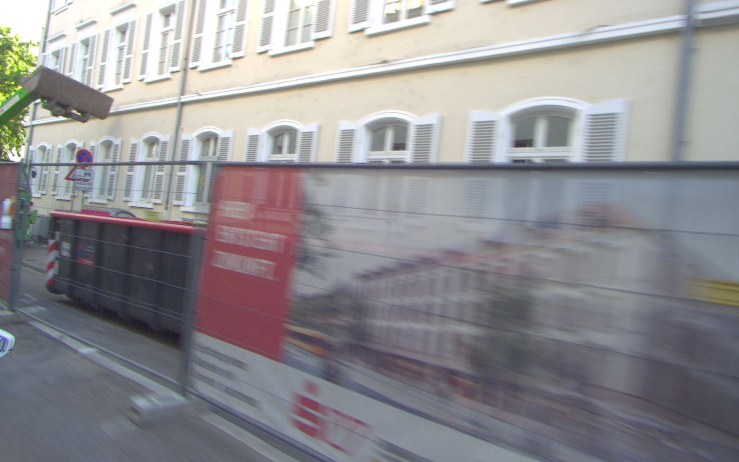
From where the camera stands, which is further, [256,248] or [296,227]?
[256,248]

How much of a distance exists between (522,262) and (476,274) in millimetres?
225

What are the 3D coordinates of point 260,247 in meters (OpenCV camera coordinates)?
(-0.79, 0.04, 2.72)

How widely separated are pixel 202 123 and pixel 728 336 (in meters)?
11.6

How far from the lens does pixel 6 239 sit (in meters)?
5.05

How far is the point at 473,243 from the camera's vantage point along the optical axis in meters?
1.94

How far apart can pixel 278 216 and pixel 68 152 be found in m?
17.1

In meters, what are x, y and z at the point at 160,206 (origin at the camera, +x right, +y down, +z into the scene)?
(-6.34, -1.02, 11.41)

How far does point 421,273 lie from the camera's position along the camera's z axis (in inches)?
82.4

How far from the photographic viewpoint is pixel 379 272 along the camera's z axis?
2.21 metres

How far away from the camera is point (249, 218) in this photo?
2785mm

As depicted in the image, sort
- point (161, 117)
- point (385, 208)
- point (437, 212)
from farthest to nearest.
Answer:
point (161, 117) > point (385, 208) > point (437, 212)

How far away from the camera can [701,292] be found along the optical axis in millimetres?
1481

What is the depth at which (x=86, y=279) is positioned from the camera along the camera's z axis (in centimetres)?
560

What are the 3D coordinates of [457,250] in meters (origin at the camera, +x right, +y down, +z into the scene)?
(0.45, 0.05, 1.98)

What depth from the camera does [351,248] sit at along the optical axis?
2345 millimetres

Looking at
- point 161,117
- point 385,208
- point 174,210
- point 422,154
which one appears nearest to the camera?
point 385,208

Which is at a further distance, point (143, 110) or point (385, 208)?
point (143, 110)

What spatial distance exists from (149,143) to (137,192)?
1568 millimetres

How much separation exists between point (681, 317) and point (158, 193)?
1265 centimetres

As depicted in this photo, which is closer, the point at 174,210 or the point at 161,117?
the point at 174,210

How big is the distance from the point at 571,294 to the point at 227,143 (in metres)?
9.84

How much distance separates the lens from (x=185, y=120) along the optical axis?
36.3 ft
